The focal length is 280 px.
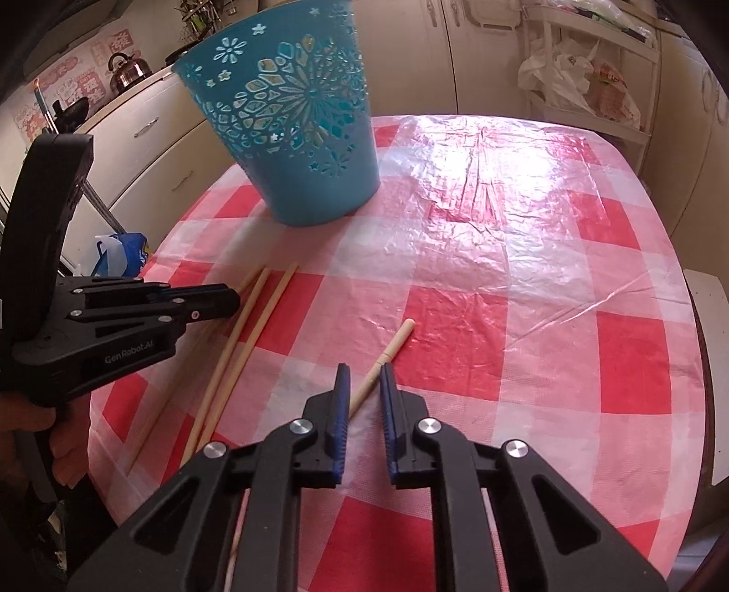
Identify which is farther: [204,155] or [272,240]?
[204,155]

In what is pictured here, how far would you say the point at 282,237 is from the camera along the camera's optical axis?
0.209 meters

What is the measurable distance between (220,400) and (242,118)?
165mm

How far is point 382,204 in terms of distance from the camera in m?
0.204

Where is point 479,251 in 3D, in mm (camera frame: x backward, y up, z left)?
(-157, 32, -68)

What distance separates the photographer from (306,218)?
202 mm

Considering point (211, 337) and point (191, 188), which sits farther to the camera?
point (191, 188)

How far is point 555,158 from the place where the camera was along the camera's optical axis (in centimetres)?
19.2

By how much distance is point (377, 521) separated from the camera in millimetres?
93

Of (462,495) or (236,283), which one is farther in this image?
(236,283)

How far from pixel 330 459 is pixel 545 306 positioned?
0.129 meters

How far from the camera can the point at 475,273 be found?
0.492ft

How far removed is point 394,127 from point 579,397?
319 millimetres

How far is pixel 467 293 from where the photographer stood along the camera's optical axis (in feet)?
0.476

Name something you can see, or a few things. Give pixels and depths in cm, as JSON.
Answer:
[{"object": "lone chopstick", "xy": [399, 337], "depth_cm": 13.8}, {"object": "basket", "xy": [310, 150], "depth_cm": 15.3}]

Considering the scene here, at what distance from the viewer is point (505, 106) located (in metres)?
0.689

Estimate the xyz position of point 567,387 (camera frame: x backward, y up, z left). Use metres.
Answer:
(-0.102, -0.039, -0.095)

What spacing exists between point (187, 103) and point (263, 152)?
4.448 ft
